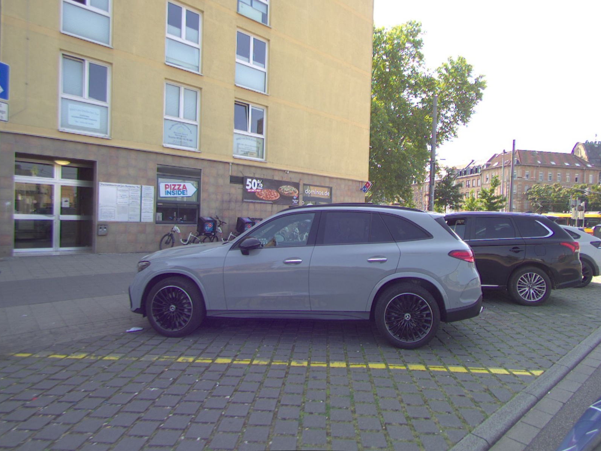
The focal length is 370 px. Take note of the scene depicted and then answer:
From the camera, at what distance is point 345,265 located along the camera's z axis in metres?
4.40

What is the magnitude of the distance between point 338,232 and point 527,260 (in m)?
4.21

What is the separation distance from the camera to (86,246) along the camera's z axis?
12512 mm

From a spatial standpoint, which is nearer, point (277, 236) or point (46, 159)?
point (277, 236)

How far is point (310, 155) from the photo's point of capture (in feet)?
56.4

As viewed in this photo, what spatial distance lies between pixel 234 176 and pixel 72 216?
224 inches

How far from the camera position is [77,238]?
588 inches

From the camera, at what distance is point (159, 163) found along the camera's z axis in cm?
1273

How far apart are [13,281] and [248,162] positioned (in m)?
8.98

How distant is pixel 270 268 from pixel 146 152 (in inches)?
380

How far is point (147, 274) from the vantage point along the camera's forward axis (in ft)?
15.4

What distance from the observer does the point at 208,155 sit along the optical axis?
13.8 meters

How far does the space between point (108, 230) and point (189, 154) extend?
3.67 m

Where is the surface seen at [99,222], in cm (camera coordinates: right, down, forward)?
(-620, -8, 1155)

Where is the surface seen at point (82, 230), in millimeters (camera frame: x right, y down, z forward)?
(-8452, 174, 14495)

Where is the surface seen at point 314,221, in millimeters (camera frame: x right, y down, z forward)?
(182, -54, 4659)

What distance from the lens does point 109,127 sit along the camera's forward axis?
11665 mm

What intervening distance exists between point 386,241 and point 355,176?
15159 millimetres

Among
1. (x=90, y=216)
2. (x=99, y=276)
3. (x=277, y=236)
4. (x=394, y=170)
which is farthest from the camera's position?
(x=394, y=170)

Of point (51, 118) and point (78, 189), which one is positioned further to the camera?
point (78, 189)

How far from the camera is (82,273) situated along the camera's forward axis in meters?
8.47

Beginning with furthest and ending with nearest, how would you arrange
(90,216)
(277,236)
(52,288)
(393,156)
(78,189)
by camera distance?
(393,156) → (78,189) → (90,216) → (52,288) → (277,236)

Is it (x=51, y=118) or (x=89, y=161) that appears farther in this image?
(x=89, y=161)
